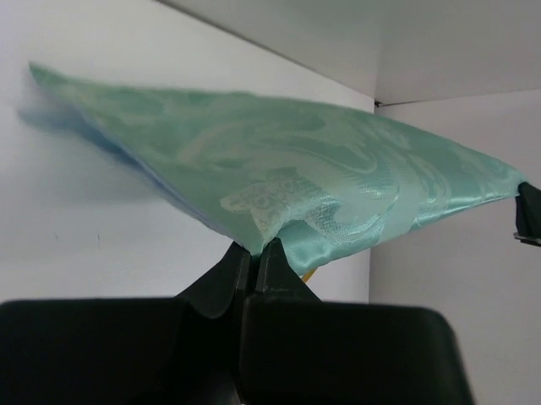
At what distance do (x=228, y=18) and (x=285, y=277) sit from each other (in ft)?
1.632

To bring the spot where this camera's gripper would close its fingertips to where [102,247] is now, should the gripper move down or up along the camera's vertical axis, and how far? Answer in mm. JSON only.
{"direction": "down", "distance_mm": 35}

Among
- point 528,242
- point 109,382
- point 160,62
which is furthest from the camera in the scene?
point 528,242

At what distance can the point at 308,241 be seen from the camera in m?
0.170

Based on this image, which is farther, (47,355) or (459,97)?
(459,97)

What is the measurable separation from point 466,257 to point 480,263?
3.4 centimetres

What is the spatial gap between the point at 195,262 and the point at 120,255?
117 millimetres

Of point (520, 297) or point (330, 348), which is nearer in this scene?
point (330, 348)

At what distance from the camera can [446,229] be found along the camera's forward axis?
0.877 metres

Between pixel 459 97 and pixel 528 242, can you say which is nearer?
pixel 528 242

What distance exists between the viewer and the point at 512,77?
66.8 centimetres

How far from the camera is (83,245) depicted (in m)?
0.387

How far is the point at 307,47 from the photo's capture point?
57.9 cm

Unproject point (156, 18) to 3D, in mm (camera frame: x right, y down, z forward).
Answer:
(-151, -248, 436)

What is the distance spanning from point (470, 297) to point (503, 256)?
0.134 meters

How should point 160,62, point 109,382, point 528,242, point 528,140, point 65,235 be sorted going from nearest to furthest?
point 109,382 → point 65,235 → point 160,62 → point 528,242 → point 528,140

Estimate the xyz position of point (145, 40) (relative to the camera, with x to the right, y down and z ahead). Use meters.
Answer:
(-0.162, -0.215, 0.427)

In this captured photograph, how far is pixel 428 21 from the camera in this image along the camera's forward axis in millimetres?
459

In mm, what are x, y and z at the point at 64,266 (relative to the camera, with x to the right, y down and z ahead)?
(-234, 69, 373)

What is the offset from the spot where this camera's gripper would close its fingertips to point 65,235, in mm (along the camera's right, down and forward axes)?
(-226, 18, 223)

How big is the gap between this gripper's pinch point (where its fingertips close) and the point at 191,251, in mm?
369

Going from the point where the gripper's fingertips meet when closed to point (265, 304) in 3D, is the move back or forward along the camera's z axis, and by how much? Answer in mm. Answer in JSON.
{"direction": "back", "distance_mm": 115}

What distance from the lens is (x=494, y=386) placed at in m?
0.810

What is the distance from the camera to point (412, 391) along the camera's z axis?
2.8 cm

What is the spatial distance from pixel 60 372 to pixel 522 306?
3.227 feet

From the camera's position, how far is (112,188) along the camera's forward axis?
0.407 m

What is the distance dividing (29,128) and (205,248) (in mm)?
273
